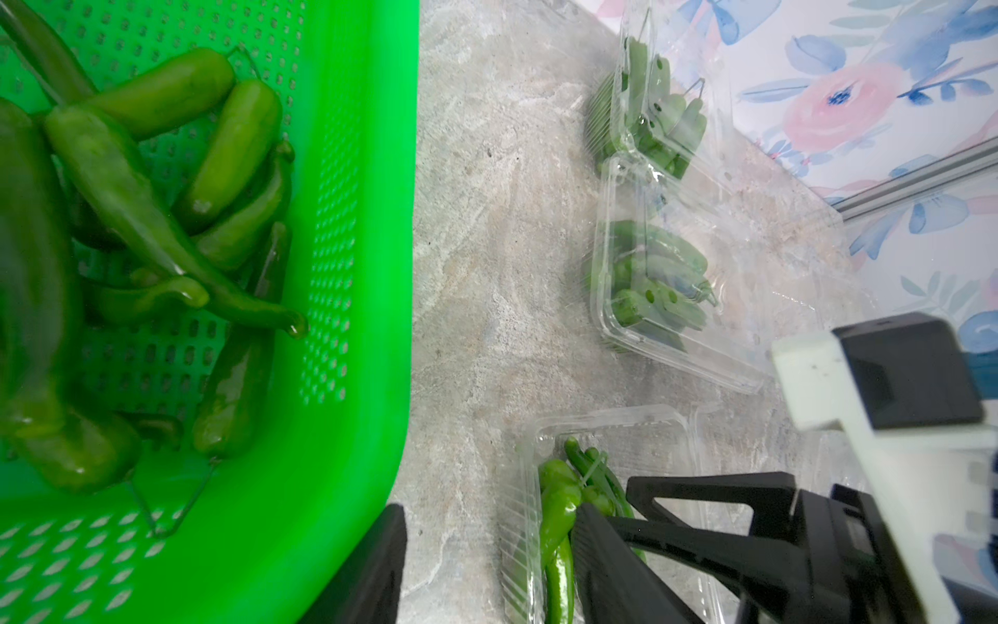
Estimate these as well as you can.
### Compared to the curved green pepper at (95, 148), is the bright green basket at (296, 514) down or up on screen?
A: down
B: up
A

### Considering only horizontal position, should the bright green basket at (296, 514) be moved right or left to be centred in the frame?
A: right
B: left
A

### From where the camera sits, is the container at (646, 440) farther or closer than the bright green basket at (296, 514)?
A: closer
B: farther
B

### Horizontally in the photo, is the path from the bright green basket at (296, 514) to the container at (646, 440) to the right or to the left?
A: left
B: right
B

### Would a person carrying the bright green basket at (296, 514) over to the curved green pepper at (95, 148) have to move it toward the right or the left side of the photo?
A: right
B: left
B

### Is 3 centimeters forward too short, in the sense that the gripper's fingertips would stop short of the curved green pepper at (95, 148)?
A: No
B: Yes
B

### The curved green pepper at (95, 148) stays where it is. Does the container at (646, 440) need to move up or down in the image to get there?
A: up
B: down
A

